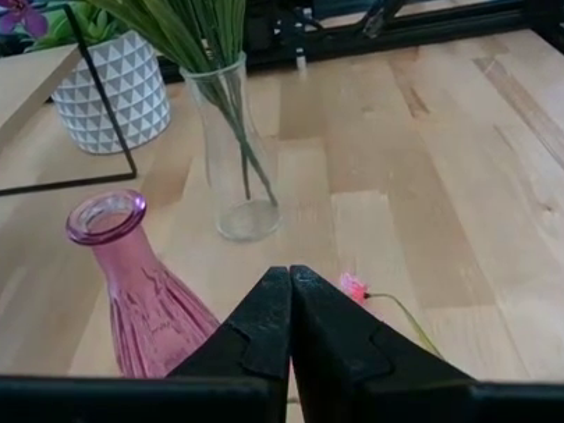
- Let me know the depth of the pink vase at pixel [135, 287]. A rough figure will do.
- Around 8 inches.
- Give me the direct distance from the spot at [358, 63] to the pink vase at pixel [135, 287]. A rough figure will do.
- Around 20 inches.
- Out of the spot at [87, 93] and the spot at [358, 63], which is closer in?
- The spot at [87, 93].
- camera to the spot at [504, 173] distance pls
A rough figure will do.
- Around 16 inches.
- the depth at the spot at [351, 333]? A rough figure will do.
- Around 3 inches.
